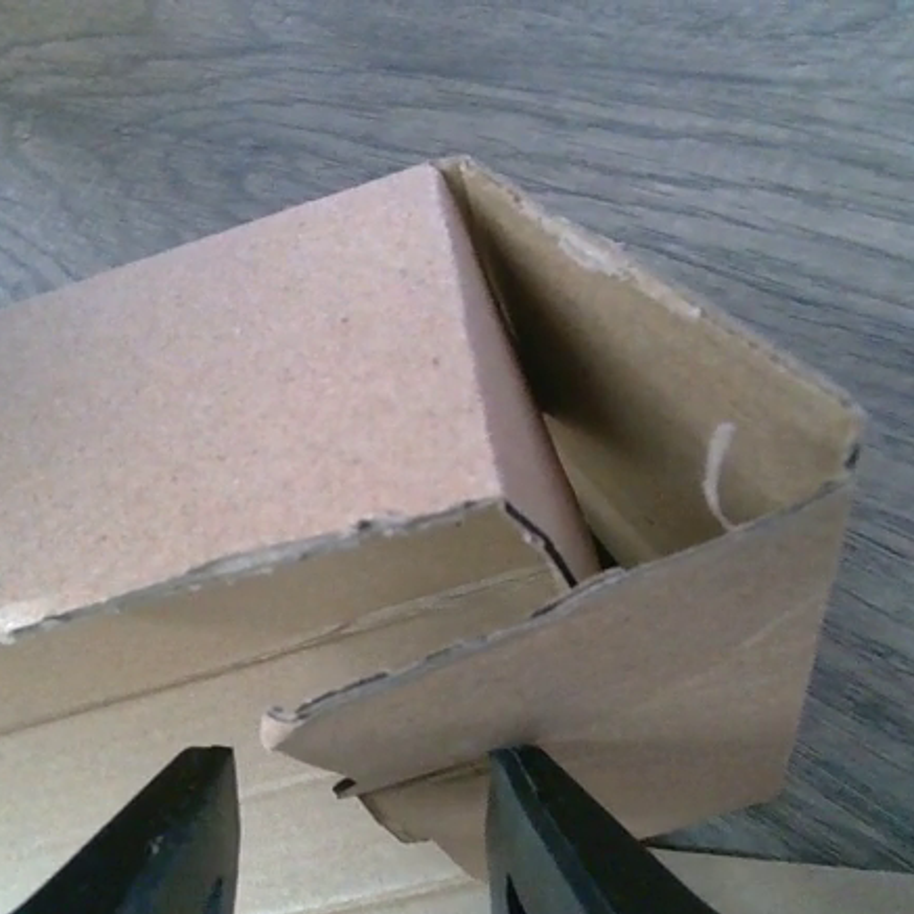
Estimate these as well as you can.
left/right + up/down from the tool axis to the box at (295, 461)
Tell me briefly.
Correction is 0.6 cm to the left and 4.6 cm up.
